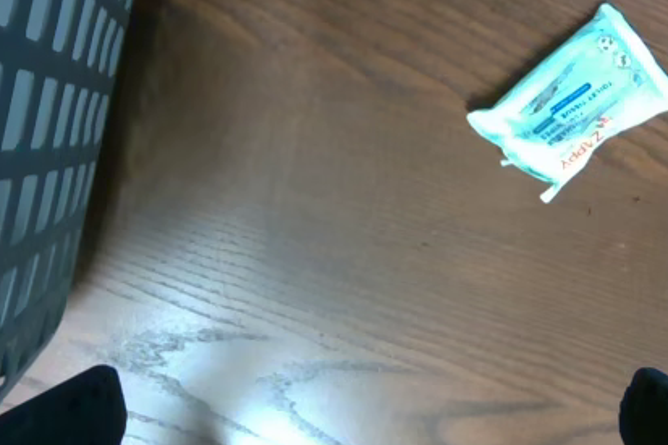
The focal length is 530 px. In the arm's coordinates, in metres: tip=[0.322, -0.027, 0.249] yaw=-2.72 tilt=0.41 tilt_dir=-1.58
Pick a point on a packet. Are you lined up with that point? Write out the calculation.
Packet: pixel (600, 88)
Where the gripper would land: (298, 228)
Gap right in the image: about 0.194 m
Gap up in the image: about 0.094 m
Image right, in the arm's axes = (cos(yaw), sin(yaw)) = (cos(-2.72), sin(-2.72)) = (-0.912, -0.409)
Image up, in the arm's axes = (-sin(yaw), cos(yaw)) = (0.409, -0.912)
Move = gap right * image right + gap up * image up = 0.194 * (-0.912, -0.409) + 0.094 * (0.409, -0.912) = (-0.138, -0.165) m
Goal = tip + move = (0.322, -0.027) + (-0.138, -0.165) = (0.184, -0.192) m
Distance to move = sqrt((-0.138)^2 + (-0.165)^2) = 0.215 m
Lined up (within 0.02 m)? 0.215 >= 0.02, so no
